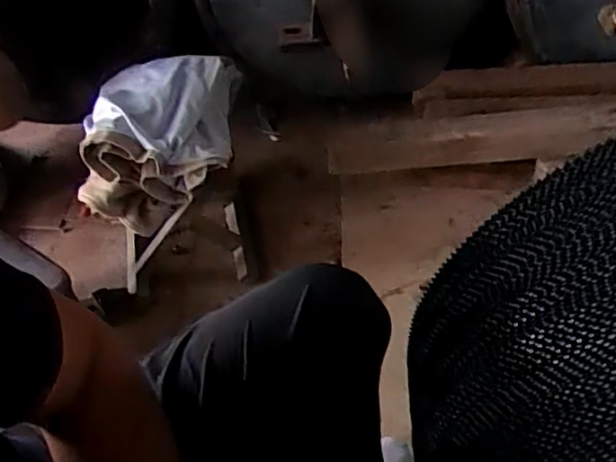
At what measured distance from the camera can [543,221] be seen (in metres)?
0.43

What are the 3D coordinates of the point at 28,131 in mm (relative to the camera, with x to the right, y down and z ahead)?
(-661, -235, 1446)

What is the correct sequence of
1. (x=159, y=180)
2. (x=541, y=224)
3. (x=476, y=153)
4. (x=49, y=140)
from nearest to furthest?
(x=541, y=224) < (x=159, y=180) < (x=476, y=153) < (x=49, y=140)

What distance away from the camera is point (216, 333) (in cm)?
58.7

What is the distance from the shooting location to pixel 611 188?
0.39m

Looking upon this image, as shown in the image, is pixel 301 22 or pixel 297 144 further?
pixel 297 144

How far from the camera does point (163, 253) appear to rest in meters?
1.23

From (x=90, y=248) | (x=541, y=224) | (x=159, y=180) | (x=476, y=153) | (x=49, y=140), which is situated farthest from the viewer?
(x=49, y=140)

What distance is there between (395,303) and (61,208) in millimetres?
722

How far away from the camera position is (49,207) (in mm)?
1295

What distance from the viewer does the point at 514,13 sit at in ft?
4.31

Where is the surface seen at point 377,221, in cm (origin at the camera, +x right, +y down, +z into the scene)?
(14.3, -2.0, 126.5)

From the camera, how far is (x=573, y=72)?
1.24 meters

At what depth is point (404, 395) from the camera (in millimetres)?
1006

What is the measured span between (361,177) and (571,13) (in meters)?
0.56

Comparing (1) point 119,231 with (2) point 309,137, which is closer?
(1) point 119,231

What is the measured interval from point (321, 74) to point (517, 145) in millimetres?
423

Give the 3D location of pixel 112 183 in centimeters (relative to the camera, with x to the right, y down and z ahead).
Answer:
(-28.6, -6.9, 89.7)

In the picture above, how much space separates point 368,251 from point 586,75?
56.3 cm

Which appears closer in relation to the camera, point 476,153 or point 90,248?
point 476,153

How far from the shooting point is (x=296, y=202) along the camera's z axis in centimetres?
133.1

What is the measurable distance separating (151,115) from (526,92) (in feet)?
2.48

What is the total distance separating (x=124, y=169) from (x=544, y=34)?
966 millimetres
